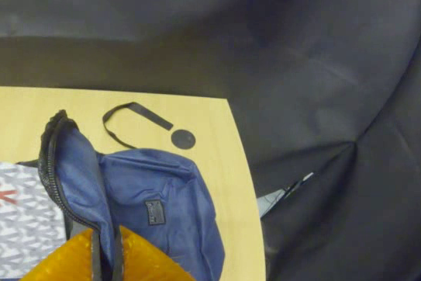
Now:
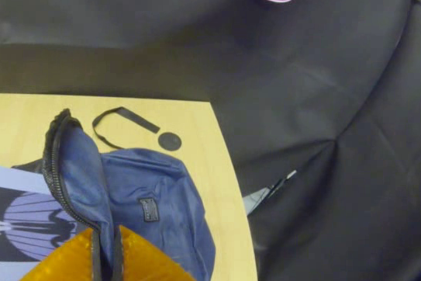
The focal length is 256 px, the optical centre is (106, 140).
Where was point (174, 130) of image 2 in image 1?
[189, 127]
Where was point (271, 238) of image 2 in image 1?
[284, 241]
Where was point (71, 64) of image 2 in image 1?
[82, 58]
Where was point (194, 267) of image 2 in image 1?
[200, 270]
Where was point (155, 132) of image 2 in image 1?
[168, 129]
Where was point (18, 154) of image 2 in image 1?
[26, 150]
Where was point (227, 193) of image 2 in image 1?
[241, 194]
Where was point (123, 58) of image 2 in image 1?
[135, 51]
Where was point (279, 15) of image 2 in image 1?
[298, 8]
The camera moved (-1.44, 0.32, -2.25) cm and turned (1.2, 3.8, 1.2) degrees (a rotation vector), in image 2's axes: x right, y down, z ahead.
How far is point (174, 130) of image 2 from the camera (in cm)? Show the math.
Same point in image 1: (189, 127)
Lens distortion: small
Without the rotation = (189, 127) rotated by (-1.2, -3.8, -1.2) degrees = (170, 131)
Disparity in x = 170 − 174 = -4 px, too small to triangulate
Depth by eye ≈ 60.7 cm
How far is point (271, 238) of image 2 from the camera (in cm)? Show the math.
Same point in image 1: (284, 241)
Lens distortion: too large to triangulate
Depth by eye ≈ 73.7 cm
